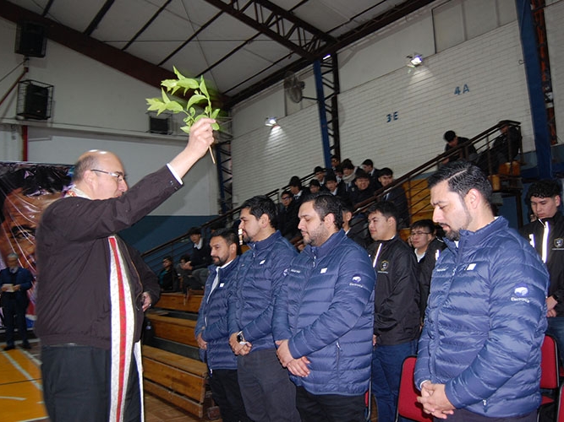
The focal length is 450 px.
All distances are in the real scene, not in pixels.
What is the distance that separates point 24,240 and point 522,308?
33.0ft

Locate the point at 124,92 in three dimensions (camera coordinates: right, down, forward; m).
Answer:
(-4.76, -3.60, 13.58)

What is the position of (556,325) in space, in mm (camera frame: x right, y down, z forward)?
(2132, 888, 3441)

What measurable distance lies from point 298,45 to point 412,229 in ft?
26.1

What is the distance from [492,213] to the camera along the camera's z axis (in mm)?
1915

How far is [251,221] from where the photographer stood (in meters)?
3.35

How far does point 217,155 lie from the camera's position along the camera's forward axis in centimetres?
1557

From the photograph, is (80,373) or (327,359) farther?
(327,359)

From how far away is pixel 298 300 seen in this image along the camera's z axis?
2.68 meters

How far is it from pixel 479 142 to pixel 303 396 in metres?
7.17

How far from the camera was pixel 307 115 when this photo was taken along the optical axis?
12352mm

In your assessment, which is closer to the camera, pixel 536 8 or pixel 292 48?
pixel 536 8

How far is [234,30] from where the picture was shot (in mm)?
11435

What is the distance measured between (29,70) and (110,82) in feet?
6.95

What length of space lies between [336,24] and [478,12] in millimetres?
3385

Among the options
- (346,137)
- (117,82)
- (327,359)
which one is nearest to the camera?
(327,359)

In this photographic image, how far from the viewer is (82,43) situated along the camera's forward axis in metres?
12.9

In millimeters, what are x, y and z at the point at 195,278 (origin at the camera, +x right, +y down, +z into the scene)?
(-1458, 1137, 7571)

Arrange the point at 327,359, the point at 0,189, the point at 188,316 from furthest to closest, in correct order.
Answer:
the point at 0,189, the point at 188,316, the point at 327,359

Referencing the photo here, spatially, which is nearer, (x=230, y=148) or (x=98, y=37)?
(x=98, y=37)

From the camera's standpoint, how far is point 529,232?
3771 millimetres

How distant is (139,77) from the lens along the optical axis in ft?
45.5

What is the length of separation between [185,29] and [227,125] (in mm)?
4059
